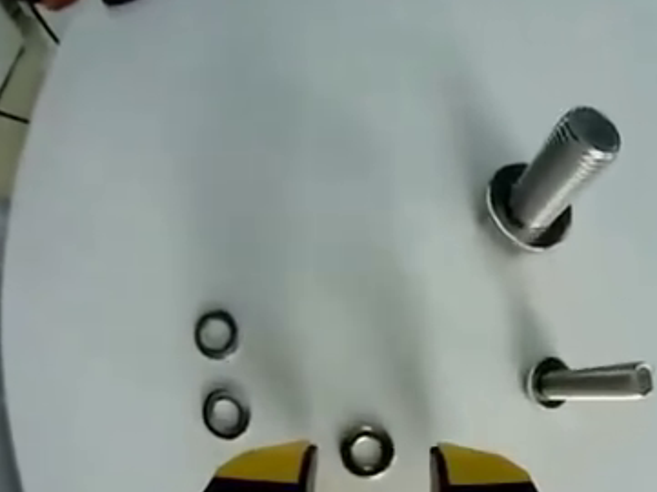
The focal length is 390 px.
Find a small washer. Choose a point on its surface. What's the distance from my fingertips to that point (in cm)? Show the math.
Where the fingertips would meet: pixel (365, 456), depth ≈ 12.5 cm
Small washer: pixel (215, 334), depth ≈ 13.8 cm
Ahead = object depth - fingertip depth = 13.8 - 12.5 = 1.3 cm
Right of the fingertips ≈ -5.6 cm
Down from the fingertips ≈ -4.1 cm
Distance = √(ahead² + right² + down²) = √(1.3² + (-5.6)² + (-4.1)²) = 7.1 cm
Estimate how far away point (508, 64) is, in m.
0.174
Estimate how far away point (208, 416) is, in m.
0.129
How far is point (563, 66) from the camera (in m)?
0.175
